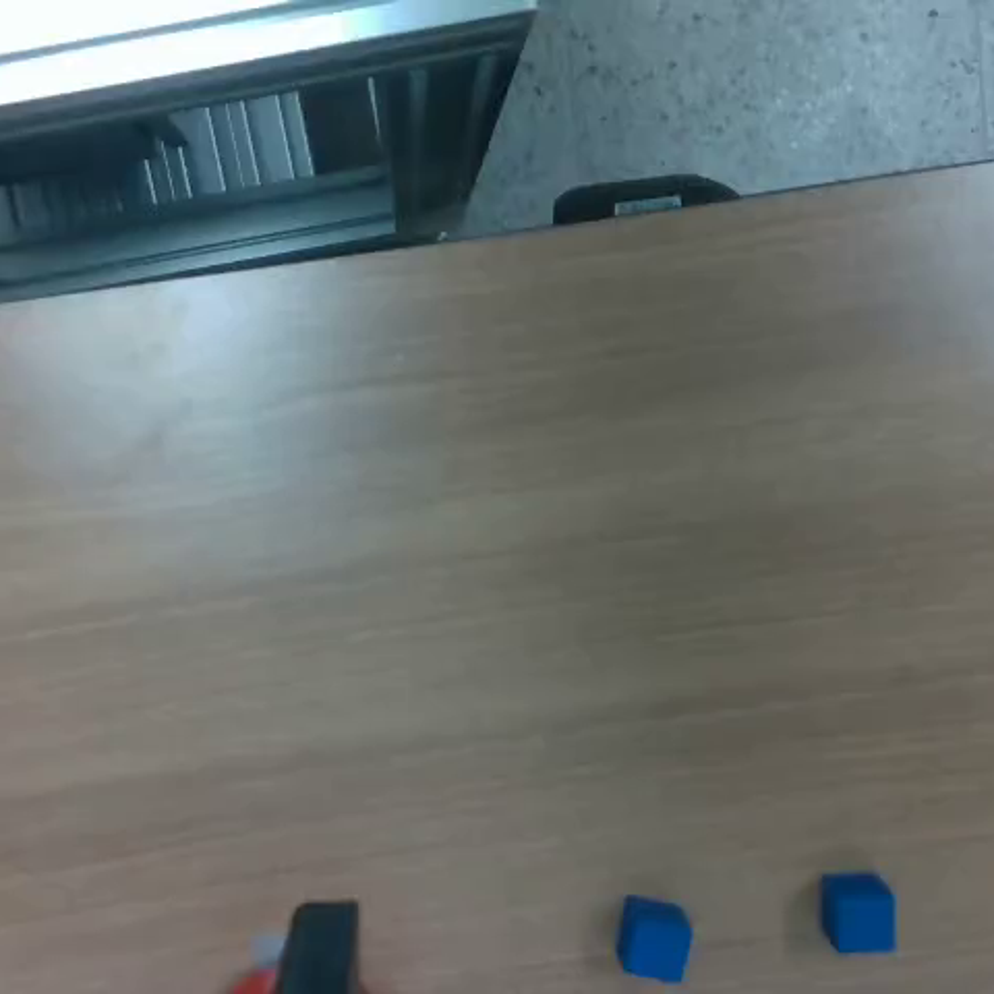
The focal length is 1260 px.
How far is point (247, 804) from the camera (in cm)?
56.0
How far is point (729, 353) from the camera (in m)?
0.549
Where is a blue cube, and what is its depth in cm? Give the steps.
Position in the image: (653, 951)
Edges: (620, 933), (691, 947)
Size in pixels = sqrt((691 - 620)**2 + (947 - 933)**2) = 72 px
Real size ~ 3.0 cm
Distance = focal length * real size / size in pixels = 1260 * 3.0 / 72 = 52.5 cm
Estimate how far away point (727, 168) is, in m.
1.241
